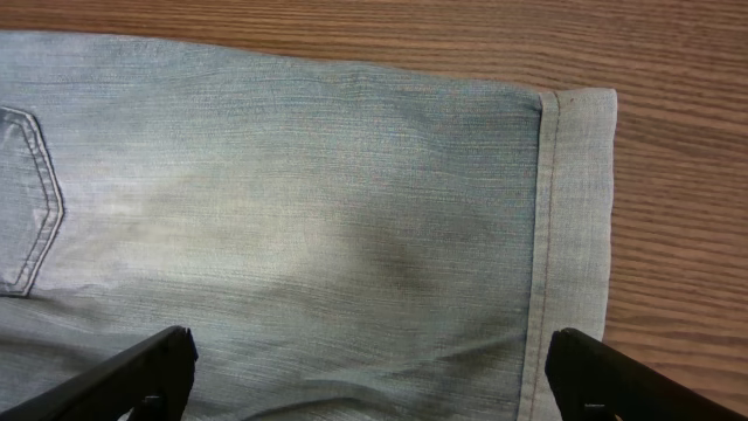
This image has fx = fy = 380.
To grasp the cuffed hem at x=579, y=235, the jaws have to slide right.
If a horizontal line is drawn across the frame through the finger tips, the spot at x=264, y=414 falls below it.
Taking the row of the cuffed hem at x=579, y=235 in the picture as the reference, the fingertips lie below it.
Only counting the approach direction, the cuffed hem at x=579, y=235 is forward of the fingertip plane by 0.099 m.
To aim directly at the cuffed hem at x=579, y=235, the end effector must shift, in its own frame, down.
